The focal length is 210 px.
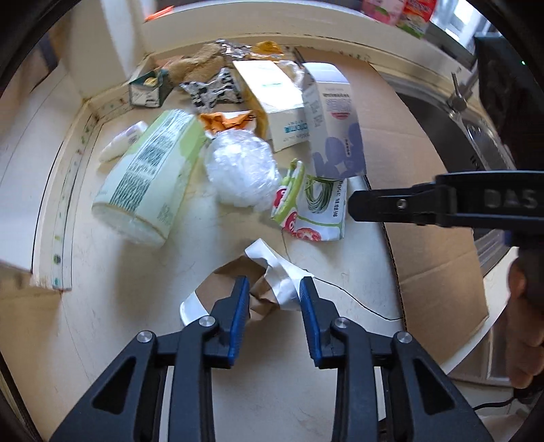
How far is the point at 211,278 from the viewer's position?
149mm

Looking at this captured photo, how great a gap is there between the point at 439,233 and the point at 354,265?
0.117 meters

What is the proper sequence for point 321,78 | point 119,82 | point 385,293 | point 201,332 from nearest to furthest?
point 201,332, point 321,78, point 385,293, point 119,82

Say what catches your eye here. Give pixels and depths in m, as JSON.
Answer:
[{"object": "crushed brown paper cup", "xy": [262, 284], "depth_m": 0.126}, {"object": "cream countertop", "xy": [136, 289], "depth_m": 0.147}]

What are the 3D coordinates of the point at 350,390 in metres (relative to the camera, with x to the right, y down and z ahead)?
(0.021, 0.043, 0.041)

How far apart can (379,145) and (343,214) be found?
0.360 ft

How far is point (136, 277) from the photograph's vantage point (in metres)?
0.150

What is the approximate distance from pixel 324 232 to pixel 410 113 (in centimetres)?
27.6

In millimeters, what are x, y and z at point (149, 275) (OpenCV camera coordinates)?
(-102, 38, 152)

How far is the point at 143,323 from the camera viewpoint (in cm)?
13.8

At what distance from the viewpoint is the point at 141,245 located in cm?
16.0

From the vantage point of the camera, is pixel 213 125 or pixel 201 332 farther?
pixel 213 125

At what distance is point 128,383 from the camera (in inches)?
1.72

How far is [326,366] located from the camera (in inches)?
2.44

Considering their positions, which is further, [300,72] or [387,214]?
[300,72]

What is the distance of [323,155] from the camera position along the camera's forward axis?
6.44 inches

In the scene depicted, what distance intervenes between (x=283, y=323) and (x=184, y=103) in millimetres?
276

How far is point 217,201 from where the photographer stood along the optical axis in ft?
0.583
